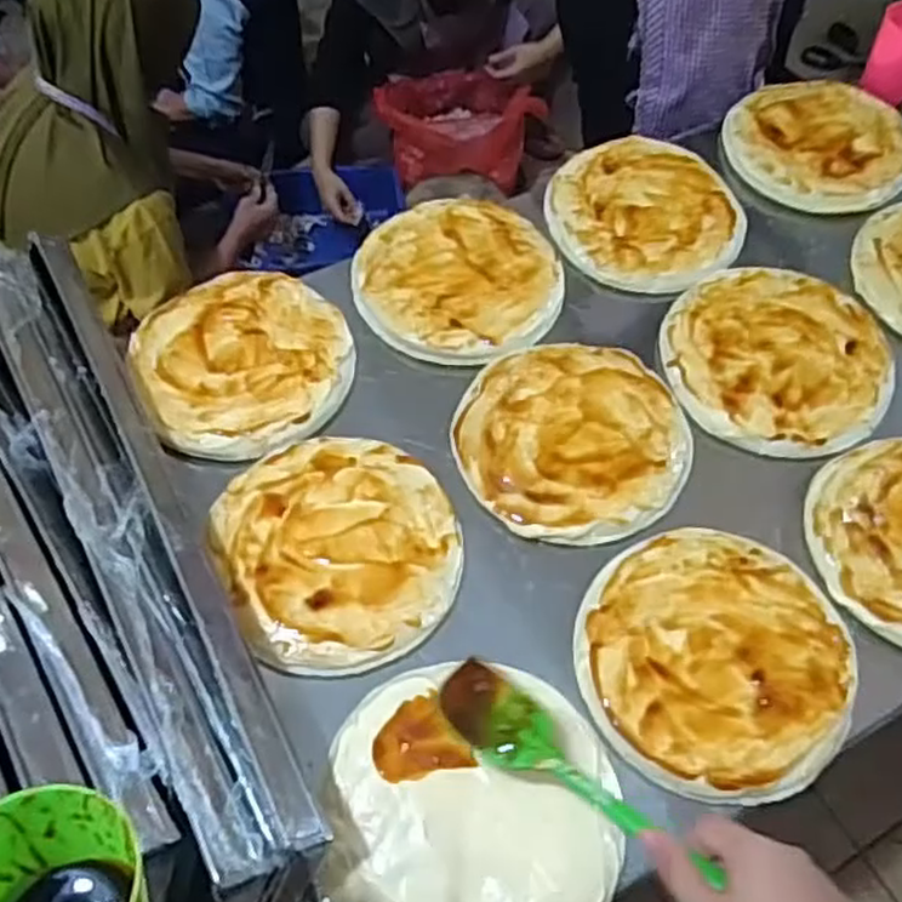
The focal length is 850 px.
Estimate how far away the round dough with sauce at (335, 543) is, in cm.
66.8
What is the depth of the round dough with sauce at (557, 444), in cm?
72.9
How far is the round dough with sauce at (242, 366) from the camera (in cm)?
76.1
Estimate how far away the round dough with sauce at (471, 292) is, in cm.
82.3
